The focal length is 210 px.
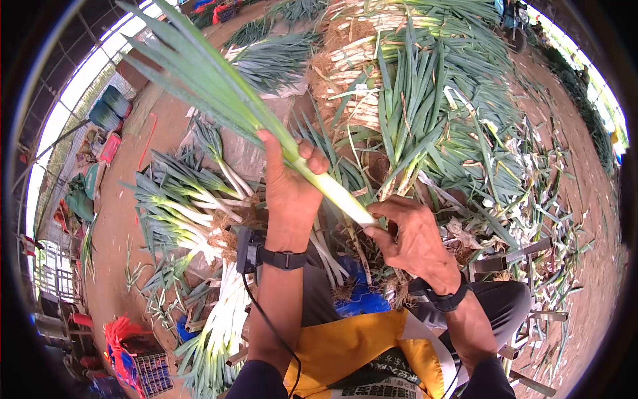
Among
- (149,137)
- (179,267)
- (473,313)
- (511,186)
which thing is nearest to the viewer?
(473,313)

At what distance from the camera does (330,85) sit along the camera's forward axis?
0.819 m

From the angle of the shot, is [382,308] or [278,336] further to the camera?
[382,308]

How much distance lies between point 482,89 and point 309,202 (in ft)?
3.091

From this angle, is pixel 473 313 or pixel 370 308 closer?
pixel 473 313

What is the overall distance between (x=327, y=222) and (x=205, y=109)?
0.680m

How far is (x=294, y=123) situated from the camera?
40.77 inches

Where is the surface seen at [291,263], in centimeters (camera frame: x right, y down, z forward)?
(-4.2, 8.6, 26.8)

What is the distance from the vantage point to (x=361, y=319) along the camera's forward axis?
0.393 meters

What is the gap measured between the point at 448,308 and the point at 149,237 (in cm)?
140.2

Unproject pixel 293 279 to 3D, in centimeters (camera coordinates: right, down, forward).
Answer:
(-4.1, 11.1, 27.2)

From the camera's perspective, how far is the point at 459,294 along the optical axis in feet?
0.725

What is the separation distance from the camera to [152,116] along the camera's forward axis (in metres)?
1.456

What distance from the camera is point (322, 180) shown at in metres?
0.273

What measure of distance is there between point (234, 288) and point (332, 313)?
1.399 ft

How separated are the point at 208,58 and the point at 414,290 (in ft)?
1.468

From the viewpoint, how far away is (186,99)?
244 mm

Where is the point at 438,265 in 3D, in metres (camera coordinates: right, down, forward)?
(0.155, 0.087, 0.232)

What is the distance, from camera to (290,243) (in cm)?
26.6

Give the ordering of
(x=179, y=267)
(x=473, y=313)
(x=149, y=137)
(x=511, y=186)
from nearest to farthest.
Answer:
(x=473, y=313), (x=511, y=186), (x=179, y=267), (x=149, y=137)

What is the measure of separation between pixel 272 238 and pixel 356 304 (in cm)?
56.7

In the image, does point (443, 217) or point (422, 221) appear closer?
point (422, 221)

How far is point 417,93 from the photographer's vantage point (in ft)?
2.184
